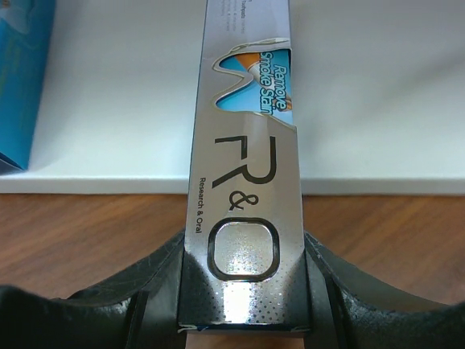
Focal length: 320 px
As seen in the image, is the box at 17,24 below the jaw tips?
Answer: no
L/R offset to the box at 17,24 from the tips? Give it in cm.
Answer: left: 14.2
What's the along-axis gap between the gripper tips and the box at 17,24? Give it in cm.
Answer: 12.5
